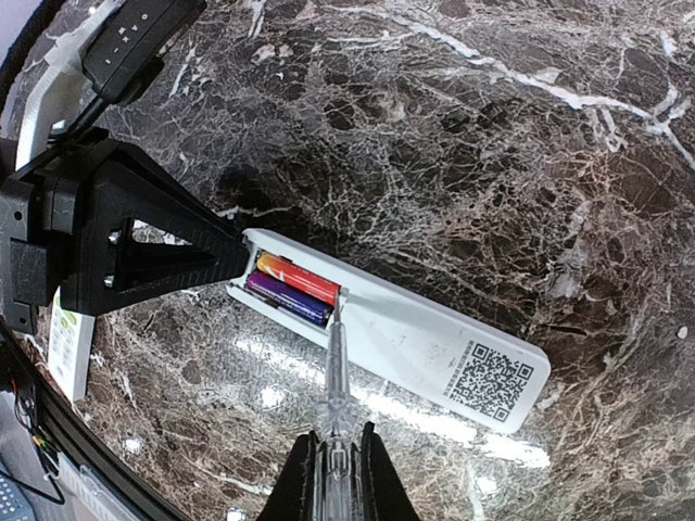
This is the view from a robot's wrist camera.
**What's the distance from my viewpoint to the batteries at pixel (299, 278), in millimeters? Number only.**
162

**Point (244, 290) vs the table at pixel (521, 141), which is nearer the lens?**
table at pixel (521, 141)

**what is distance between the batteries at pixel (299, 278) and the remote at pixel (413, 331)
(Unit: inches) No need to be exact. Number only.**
2

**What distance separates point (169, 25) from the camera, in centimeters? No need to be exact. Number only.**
10

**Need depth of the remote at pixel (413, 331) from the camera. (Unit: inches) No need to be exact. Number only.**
6

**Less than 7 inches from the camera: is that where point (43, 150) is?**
yes

